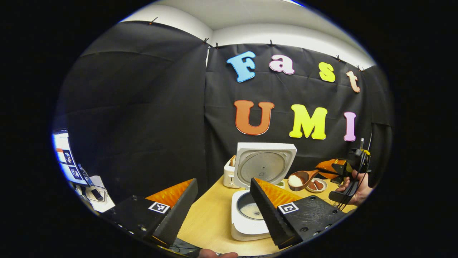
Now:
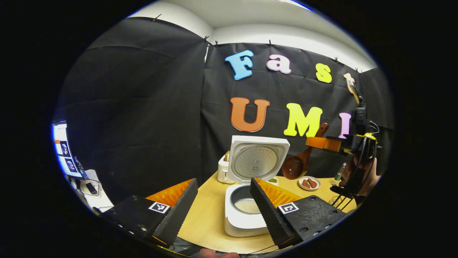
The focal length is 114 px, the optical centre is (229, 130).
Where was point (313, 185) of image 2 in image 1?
[319, 187]
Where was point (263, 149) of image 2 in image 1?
[270, 155]
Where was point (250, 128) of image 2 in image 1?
[255, 131]
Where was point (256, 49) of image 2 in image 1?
[258, 49]
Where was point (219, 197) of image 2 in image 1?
[225, 203]
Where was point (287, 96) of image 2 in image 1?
[291, 98]
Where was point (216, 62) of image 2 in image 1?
[218, 64]
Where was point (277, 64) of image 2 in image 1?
[280, 65]
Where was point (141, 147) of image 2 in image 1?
[145, 154]
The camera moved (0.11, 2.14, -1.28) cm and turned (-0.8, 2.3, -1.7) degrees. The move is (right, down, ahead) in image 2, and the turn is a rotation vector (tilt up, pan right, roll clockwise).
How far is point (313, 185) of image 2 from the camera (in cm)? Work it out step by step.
Same point in image 1: (319, 187)
Lens distortion: too large to triangulate
Estimated depth ≈ 51.9 cm
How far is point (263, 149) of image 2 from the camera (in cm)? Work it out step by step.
Same point in image 1: (270, 155)
Lens distortion: too large to triangulate
Estimated depth ≈ 39.5 cm
